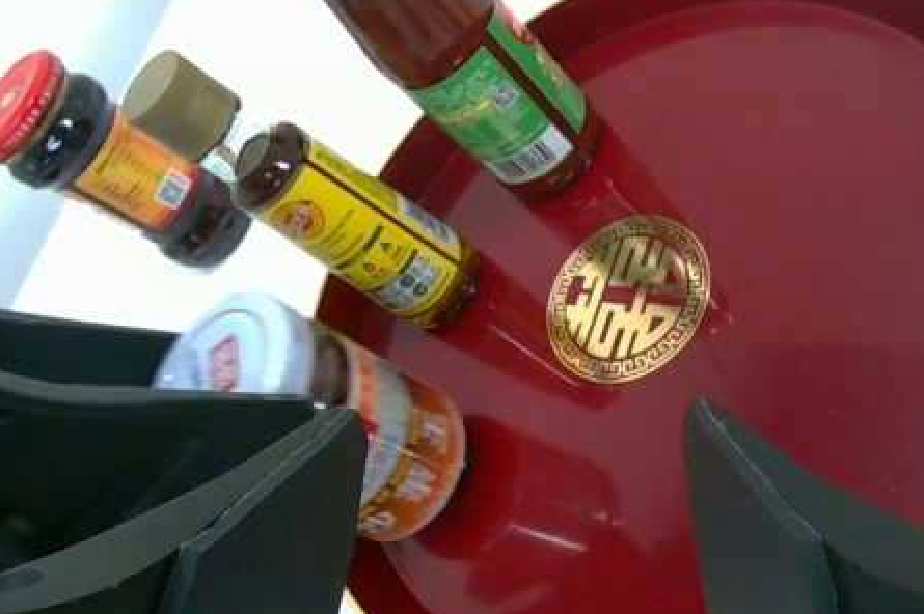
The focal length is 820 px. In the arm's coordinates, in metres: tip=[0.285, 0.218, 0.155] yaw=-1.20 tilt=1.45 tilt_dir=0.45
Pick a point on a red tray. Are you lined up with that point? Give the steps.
Red tray: at (839, 158)
Where the gripper would land if lowered straight down: (772, 574)
Offset right in the image ≈ 0.049 m
Offset up in the image ≈ 0.138 m
Image right, in the arm's axes = (cos(yaw), sin(yaw)) = (cos(-1.20), sin(-1.20)) = (0.362, -0.932)
Image up, in the arm's axes = (-sin(yaw), cos(yaw)) = (0.932, 0.362)
Move = offset right × image right + offset up × image up = 0.049 × (0.362, -0.932) + 0.138 × (0.932, 0.362) = (0.146, 0.004) m
Target = tip + move = (0.285, 0.218) + (0.146, 0.004) = (0.431, 0.222) m
Length of the move = √(0.146² + 0.004²) = 0.146 m
Lined up (within 0.02 m)? 0.146 ≥ 0.02, so no
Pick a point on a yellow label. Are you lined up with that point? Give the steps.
Yellow label: at (345, 216)
Where the gripper would land if lowered straight down: (772, 574)
Offset right in the image ≈ -0.113 m
Offset up in the image ≈ 0.130 m
Image right, in the arm's axes = (cos(yaw), sin(yaw)) = (cos(-1.20), sin(-1.20)) = (0.362, -0.932)
Image up, in the arm's axes = (-sin(yaw), cos(yaw)) = (0.932, 0.362)
Move = offset right × image right + offset up × image up = -0.113 × (0.362, -0.932) + 0.130 × (0.932, 0.362) = (0.080, 0.152) m
Target = tip + move = (0.285, 0.218) + (0.080, 0.152) = (0.365, 0.370) m
Length of the move = √(0.080² + 0.152²) = 0.172 m
Lined up (within 0.02 m)? 0.172 ≥ 0.02, so no
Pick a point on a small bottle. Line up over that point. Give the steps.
Small bottle: at (50, 123)
Where the gripper would land if lowered straight down: (772, 574)
Offset right in the image ≈ -0.288 m
Offset up in the image ≈ 0.234 m
Image right, in the arm's axes = (cos(yaw), sin(yaw)) = (cos(-1.20), sin(-1.20)) = (0.362, -0.932)
Image up, in the arm's axes = (-sin(yaw), cos(yaw)) = (0.932, 0.362)
Move = offset right × image right + offset up × image up = -0.288 × (0.362, -0.932) + 0.234 × (0.932, 0.362) = (0.114, 0.353) m
Target = tip + move = (0.285, 0.218) + (0.114, 0.353) = (0.399, 0.571) m
Length of the move = √(0.114² + 0.353²) = 0.371 m
Lined up before moving (within 0.02 m)? 0.371 ≥ 0.02, so no
